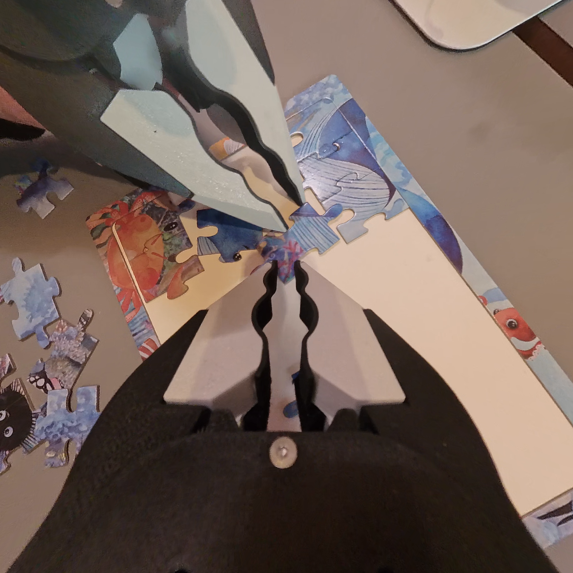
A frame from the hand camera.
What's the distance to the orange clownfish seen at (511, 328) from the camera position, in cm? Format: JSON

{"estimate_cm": 13.9}

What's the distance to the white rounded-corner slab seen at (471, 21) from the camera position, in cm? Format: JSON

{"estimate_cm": 17.0}

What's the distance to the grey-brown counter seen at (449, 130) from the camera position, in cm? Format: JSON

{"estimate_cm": 16.3}

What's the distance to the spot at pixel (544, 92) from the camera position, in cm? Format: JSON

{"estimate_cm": 15.9}

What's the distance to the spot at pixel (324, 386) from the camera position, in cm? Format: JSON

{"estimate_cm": 6.8}

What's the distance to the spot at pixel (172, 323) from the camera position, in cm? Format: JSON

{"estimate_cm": 16.3}

